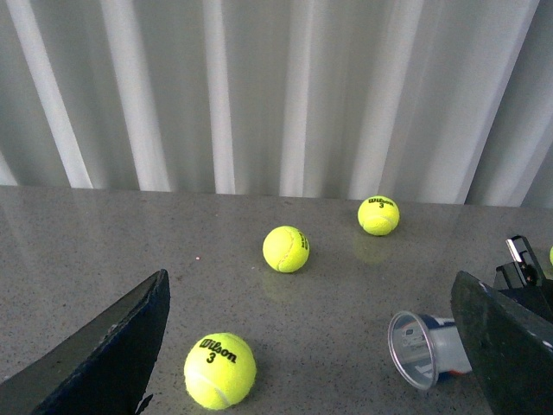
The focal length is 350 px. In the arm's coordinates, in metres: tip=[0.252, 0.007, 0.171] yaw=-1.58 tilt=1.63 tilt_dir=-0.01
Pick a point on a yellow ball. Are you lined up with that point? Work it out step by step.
Yellow ball: pixel (219, 365)
Going straight down, the gripper lands: below the image
Gap right in the image: about -0.054 m
Gap up in the image: about 0.137 m
Image right, in the arm's axes = (cos(yaw), sin(yaw)) = (cos(-1.58), sin(-1.58)) = (-0.009, -1.000)
Image up, in the arm's axes = (-sin(yaw), cos(yaw)) = (1.000, -0.009)
Move = gap right * image right + gap up * image up = -0.054 * (-0.009, -1.000) + 0.137 * (1.000, -0.009) = (0.137, 0.053) m
Goal = tip + move = (0.252, 0.007) + (0.137, 0.053) = (0.389, 0.060) m
Length of the move = sqrt(0.137^2 + 0.053^2) = 0.147 m
Lined up (within 0.02 m)? 0.147 >= 0.02, so no
